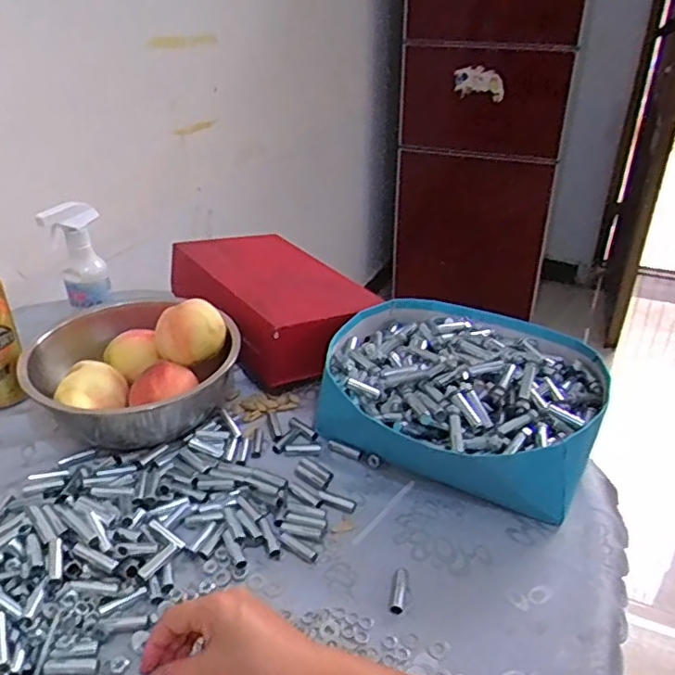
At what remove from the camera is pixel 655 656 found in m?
1.254

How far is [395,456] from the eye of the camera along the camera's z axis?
64.6 centimetres

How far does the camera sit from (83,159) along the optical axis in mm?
1099

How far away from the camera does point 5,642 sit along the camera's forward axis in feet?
1.545

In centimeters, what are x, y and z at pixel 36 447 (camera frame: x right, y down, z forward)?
(-33.5, 12.2, 69.1)

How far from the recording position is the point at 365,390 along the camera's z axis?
0.648 meters

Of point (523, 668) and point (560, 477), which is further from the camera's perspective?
point (560, 477)

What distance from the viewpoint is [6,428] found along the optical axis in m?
0.713

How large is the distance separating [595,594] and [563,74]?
5.089ft

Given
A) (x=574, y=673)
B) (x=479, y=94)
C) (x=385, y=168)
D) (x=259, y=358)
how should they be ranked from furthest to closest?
(x=385, y=168), (x=479, y=94), (x=259, y=358), (x=574, y=673)

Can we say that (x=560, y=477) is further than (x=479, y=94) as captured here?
No

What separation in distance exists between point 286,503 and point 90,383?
25.8 centimetres

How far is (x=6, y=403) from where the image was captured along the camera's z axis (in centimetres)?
74.6

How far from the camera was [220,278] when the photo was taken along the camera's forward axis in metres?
0.830

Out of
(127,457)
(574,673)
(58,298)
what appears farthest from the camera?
(58,298)

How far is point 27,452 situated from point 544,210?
1.951 m

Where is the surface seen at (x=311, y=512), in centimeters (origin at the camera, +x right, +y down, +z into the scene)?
(-2.6, 17.2, 60.9)

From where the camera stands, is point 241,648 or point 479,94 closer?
point 241,648

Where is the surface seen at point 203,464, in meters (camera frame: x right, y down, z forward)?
(-0.143, 0.135, 0.662)

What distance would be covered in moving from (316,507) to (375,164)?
1.749 m

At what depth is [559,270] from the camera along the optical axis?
2.761 meters

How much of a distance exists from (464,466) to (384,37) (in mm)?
1768

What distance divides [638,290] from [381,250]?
1124mm
